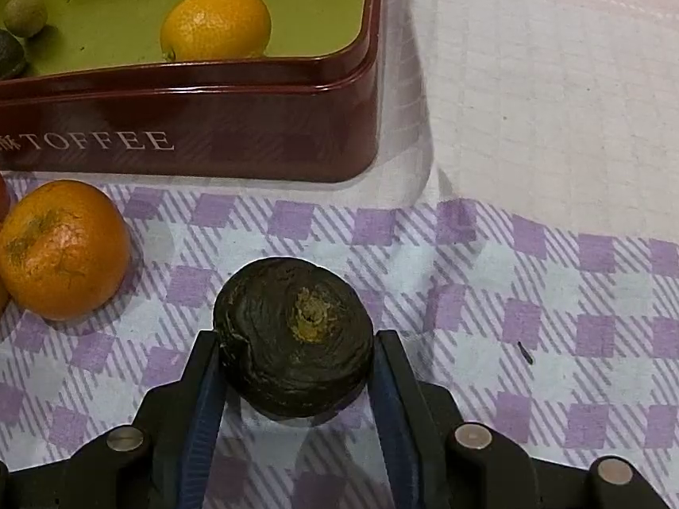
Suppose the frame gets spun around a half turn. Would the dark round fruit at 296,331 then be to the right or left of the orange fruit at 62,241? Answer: Left.
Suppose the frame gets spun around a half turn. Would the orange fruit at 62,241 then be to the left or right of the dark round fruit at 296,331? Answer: Right.
